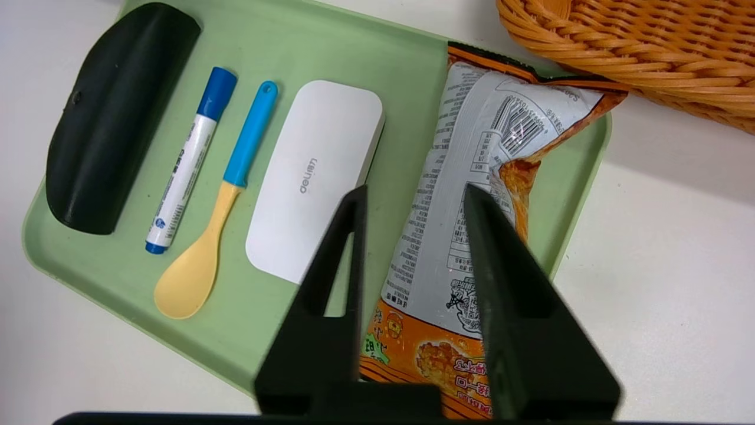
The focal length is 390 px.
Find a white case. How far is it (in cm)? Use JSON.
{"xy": [312, 182], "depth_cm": 23.8}
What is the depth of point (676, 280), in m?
0.223
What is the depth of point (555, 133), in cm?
19.3
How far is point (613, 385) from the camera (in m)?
0.068
